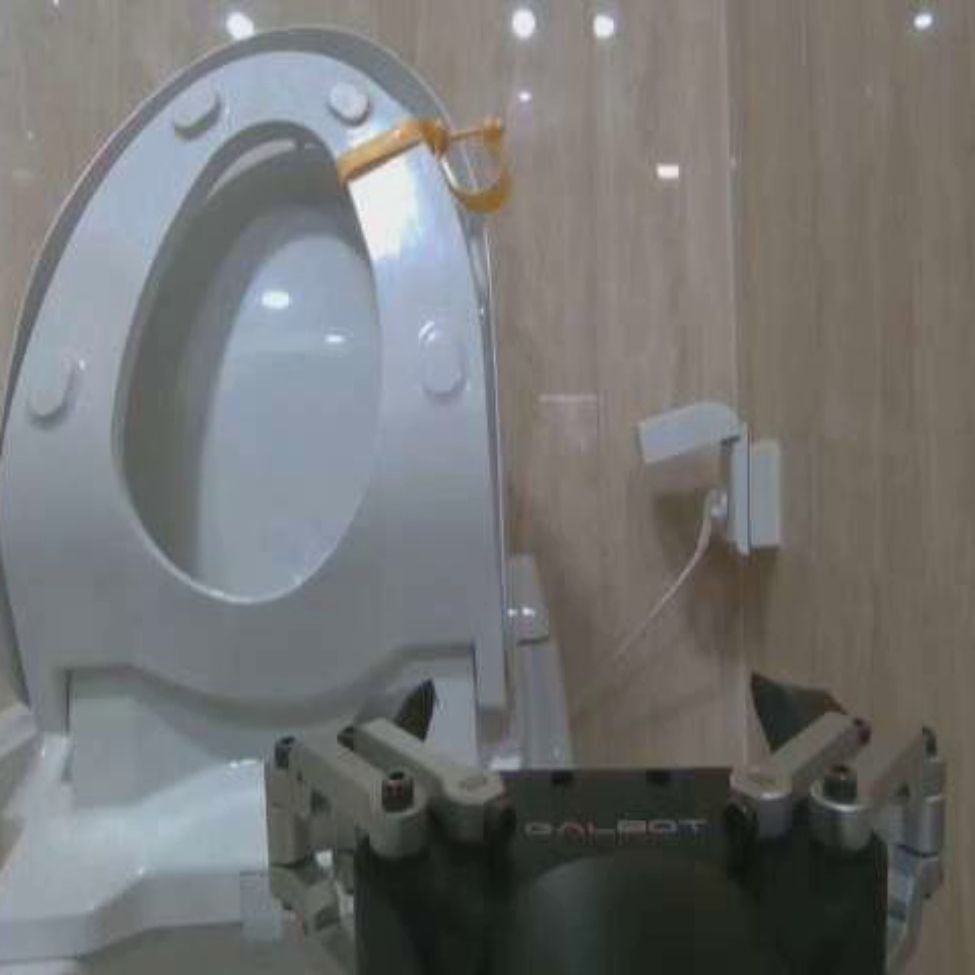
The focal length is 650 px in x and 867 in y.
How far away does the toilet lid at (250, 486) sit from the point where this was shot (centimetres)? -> Around 54.8cm.
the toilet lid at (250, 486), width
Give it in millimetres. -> 362mm wide.
